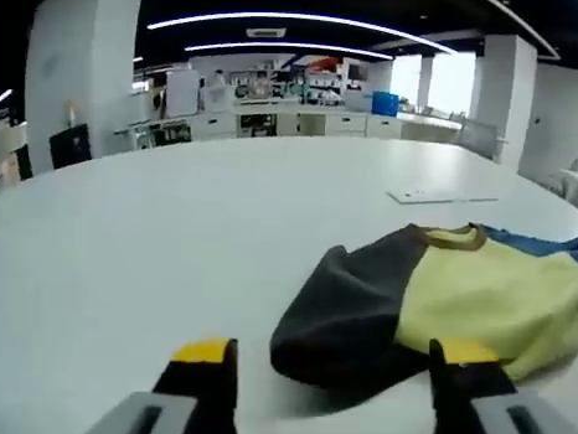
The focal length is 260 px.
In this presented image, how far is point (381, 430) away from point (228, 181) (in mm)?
477

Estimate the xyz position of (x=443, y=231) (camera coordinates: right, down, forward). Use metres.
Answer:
(0.216, 0.018, 0.323)

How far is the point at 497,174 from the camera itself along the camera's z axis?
678 millimetres

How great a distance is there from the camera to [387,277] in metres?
0.24

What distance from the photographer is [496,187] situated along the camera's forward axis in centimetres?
54.4

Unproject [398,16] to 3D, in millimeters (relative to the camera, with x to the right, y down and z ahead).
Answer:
(1894, -3947, 3631)

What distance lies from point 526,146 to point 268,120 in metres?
5.13

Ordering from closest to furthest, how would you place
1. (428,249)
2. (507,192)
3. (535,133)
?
(428,249)
(507,192)
(535,133)

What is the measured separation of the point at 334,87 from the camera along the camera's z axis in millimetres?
5665

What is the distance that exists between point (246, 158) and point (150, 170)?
0.856 ft

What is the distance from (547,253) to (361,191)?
1.173 feet

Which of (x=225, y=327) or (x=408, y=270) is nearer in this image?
(x=225, y=327)

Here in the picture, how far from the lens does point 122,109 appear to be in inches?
74.66

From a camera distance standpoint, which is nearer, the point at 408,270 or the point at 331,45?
the point at 408,270

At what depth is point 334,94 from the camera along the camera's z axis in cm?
553.5

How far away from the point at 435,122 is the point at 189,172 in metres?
3.32

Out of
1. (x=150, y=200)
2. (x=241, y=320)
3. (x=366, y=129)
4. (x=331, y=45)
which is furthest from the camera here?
(x=331, y=45)

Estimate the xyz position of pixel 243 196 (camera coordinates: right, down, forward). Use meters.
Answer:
(-0.078, -0.035, 0.443)

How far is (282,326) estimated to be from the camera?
0.16 meters

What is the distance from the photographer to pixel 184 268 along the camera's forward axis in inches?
10.66

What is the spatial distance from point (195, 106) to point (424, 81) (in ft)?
19.62

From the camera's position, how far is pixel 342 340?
149 millimetres
